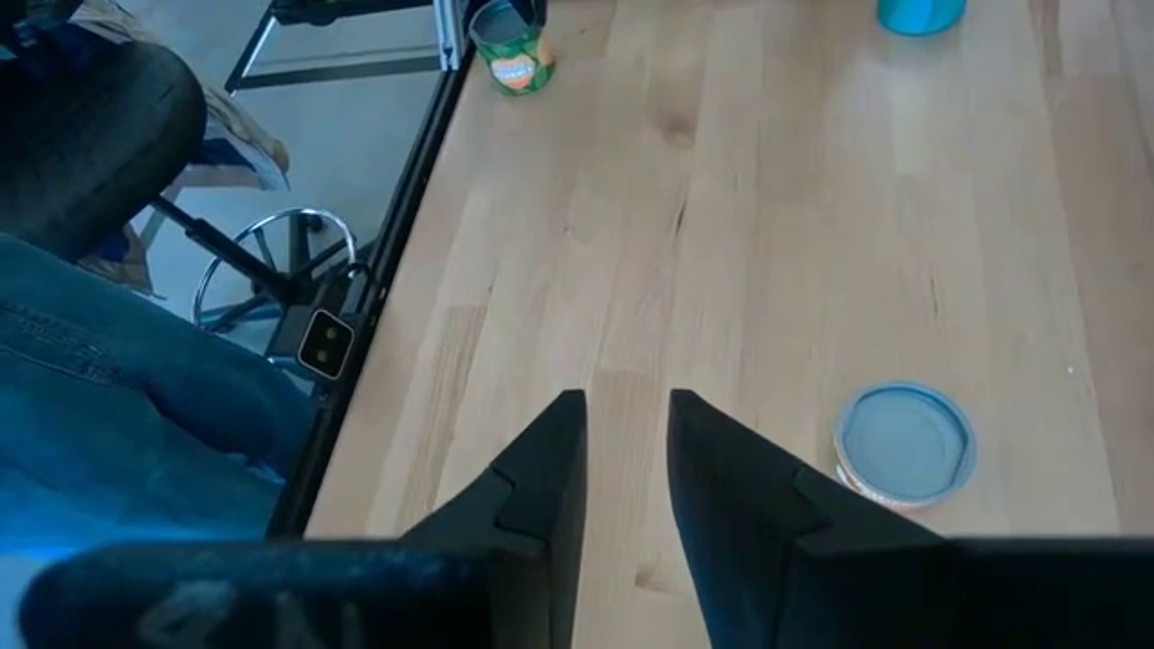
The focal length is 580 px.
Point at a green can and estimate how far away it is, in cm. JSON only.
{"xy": [514, 51], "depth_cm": 50.8}
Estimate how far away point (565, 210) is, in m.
0.471
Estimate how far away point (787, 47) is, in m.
0.483
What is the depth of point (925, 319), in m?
0.354
